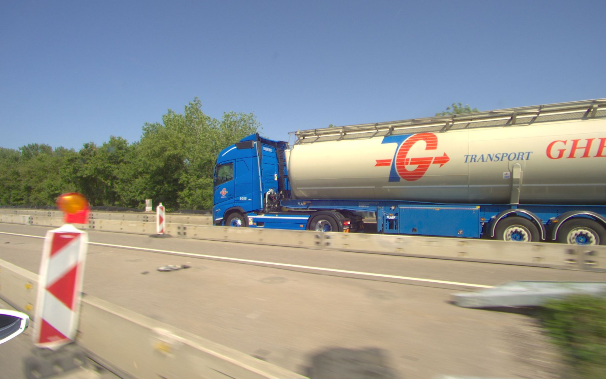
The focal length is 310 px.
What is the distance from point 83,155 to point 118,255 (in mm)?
39073

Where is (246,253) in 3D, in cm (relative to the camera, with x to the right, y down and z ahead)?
(-159, 156, 860)

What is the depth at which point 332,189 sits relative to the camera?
10639 millimetres

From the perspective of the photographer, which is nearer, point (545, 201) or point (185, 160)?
point (545, 201)

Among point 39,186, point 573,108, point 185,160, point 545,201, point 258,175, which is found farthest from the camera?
point 39,186

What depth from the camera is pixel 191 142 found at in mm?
34633

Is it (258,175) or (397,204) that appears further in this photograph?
(258,175)

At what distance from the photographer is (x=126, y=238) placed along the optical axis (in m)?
11.8

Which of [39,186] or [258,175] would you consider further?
[39,186]

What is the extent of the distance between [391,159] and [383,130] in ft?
4.05

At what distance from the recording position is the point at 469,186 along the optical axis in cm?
861

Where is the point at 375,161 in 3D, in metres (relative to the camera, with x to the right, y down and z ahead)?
(2.24, -1.01, 9.64)

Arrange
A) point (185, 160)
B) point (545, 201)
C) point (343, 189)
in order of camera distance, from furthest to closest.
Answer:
point (185, 160), point (343, 189), point (545, 201)

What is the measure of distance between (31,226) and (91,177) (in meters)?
26.1

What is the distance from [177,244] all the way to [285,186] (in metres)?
4.76

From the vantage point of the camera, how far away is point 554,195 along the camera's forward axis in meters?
7.96

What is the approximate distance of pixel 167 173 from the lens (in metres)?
36.5

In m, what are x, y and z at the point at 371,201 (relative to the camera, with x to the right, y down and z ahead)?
(2.24, 0.19, 10.20)

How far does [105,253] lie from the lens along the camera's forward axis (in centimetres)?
849

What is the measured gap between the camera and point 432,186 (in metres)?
9.06

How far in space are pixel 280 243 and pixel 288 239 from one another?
0.33m

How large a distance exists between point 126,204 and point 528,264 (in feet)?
132

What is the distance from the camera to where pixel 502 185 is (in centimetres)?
826
